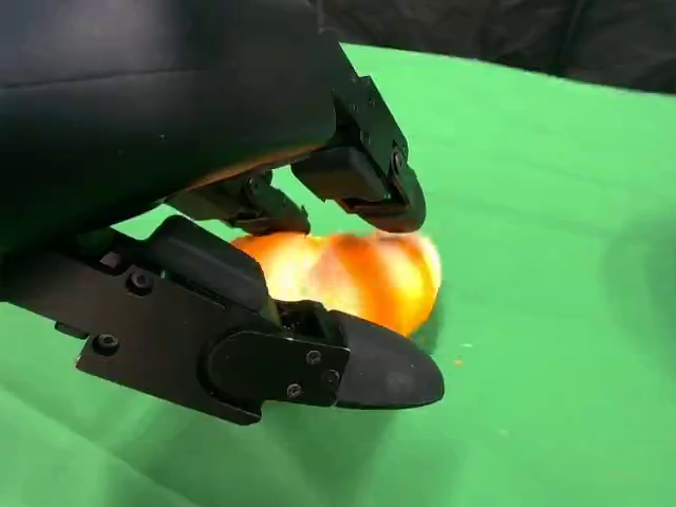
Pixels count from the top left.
Euclidean the surface at (x=582, y=31)–the surface at (x=286, y=395) = 972 millimeters
depth of the surface at (x=549, y=81) = 447 millimeters
range offset the surface at (x=526, y=341) behind the surface at (x=142, y=66) = 134 millimeters
farther from camera (the surface at (x=582, y=31) vs the surface at (x=286, y=395)) = the surface at (x=582, y=31)
